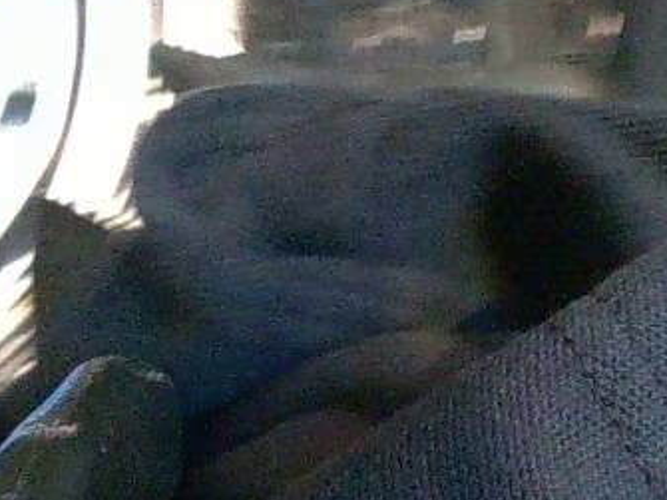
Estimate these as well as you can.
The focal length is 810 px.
Q: I'd like the distance from the camera to the point at (478, 283). A rough figure will do. Tell me briefly.
A: The camera sees the point at (478, 283) at a depth of 105 millimeters.
Q: Estimate, in the real 3D scene, the distance from the point at (542, 363) to the point at (106, 429). A rough figure will do. Tell me briefly.
A: The point at (542, 363) and the point at (106, 429) are 41 millimeters apart.
Q: What's the z-distance of the point at (68, 14) from the camera? A rough figure will do. Tell me briefly.
A: Seen from the camera, the point at (68, 14) lies at a depth of 489 millimeters.
Q: How far are the point at (186, 263) and the point at (478, 283) from each other? A rough figure will do. Tell me briefly.
A: Measured point to point, the point at (186, 263) and the point at (478, 283) are 39 millimeters apart.
Q: So how far away from us is the point at (106, 429) in this picture? A rough figure will do. Tell me briefly.
A: The estimated depth of the point at (106, 429) from the camera is 77 millimeters.
Q: Say how far the point at (68, 14) is from the point at (281, 329). A rough figure will do. Tell me briefly.
A: The point at (68, 14) and the point at (281, 329) are 436 millimeters apart.
Q: Is the point at (186, 263) set back farther from the camera than the point at (542, 363)?
A: Yes
